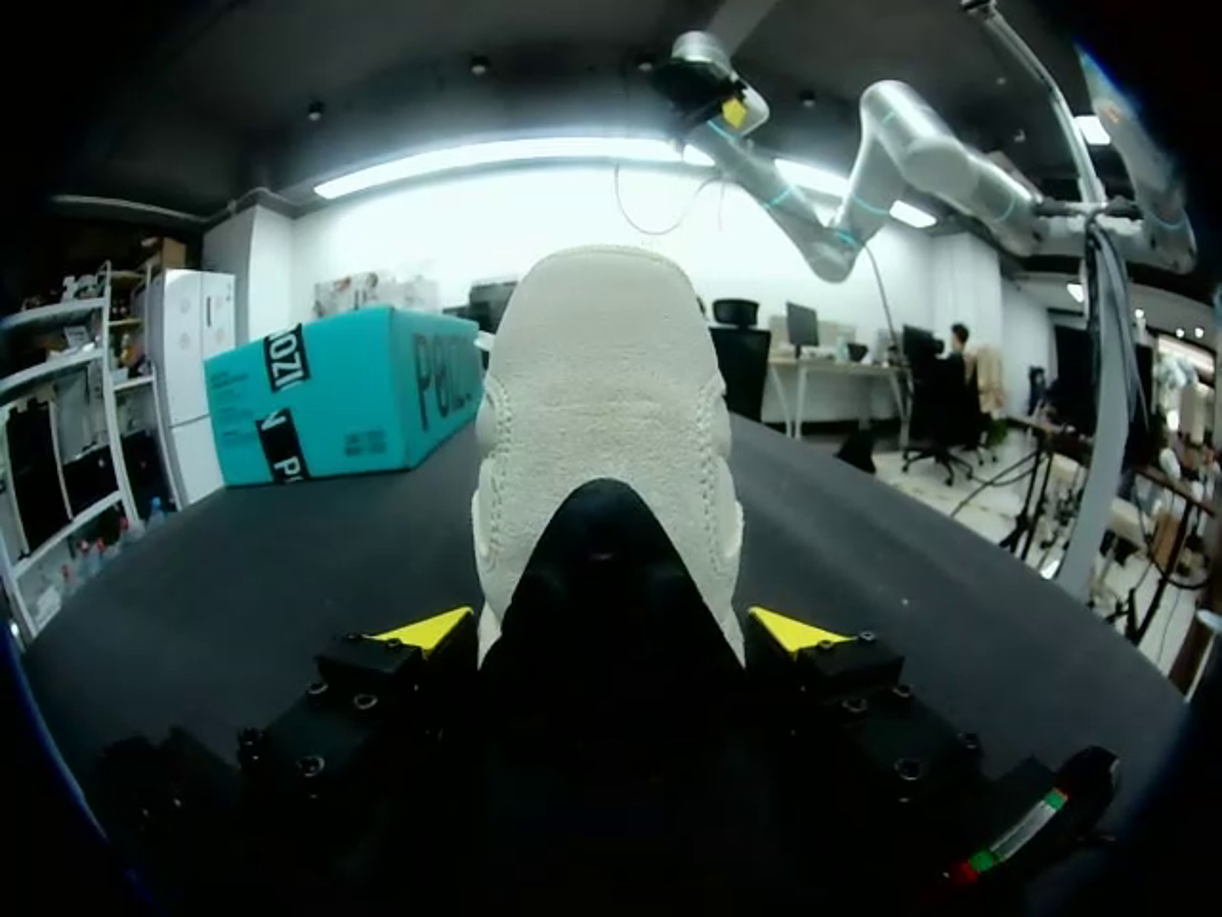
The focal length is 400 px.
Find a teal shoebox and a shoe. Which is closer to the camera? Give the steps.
Teal shoebox: pixel (354, 392), depth ~ 31.6 cm
Shoe: pixel (604, 390), depth ~ 9.5 cm
Depths: 9.5 < 31.6
Closer to the camera: shoe
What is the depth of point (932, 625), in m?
0.117
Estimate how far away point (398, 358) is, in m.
0.328
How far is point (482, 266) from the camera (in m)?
2.834
